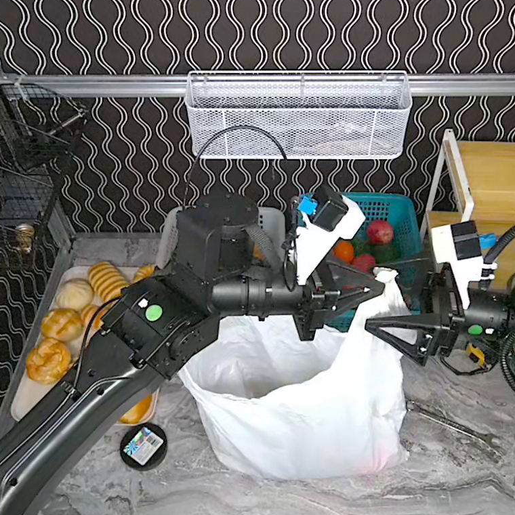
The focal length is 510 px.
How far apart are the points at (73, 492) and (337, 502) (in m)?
0.446
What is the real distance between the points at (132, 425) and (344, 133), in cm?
67.7
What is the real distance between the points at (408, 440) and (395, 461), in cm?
10.0
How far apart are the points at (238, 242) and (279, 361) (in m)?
0.426
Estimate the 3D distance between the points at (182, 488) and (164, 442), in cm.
8.6
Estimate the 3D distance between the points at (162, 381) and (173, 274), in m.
0.101
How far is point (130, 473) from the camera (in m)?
0.873
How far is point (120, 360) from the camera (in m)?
0.430
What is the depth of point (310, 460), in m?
0.797
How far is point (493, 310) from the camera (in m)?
0.565
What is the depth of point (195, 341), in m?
0.458
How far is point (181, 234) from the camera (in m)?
0.446
